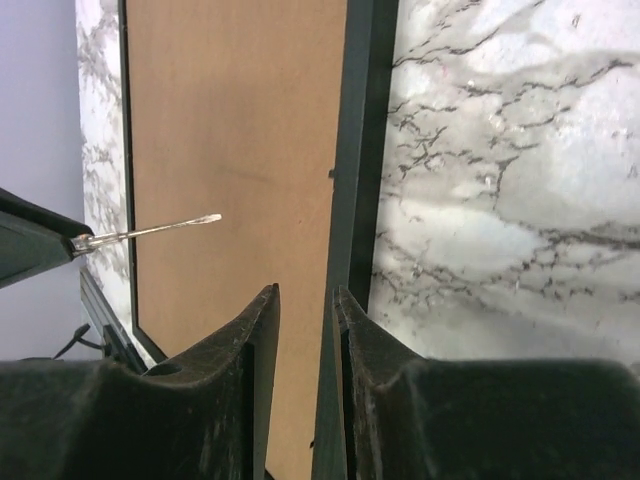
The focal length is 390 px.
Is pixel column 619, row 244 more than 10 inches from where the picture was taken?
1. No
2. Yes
1
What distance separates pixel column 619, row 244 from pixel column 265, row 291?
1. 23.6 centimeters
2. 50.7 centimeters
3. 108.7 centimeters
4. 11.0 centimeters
4
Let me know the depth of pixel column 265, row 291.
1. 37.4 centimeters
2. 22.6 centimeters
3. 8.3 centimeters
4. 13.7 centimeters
4
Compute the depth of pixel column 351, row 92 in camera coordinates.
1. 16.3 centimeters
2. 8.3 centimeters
1
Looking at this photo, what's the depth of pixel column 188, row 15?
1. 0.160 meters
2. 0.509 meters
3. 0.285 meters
3
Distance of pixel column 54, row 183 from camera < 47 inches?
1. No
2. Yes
2
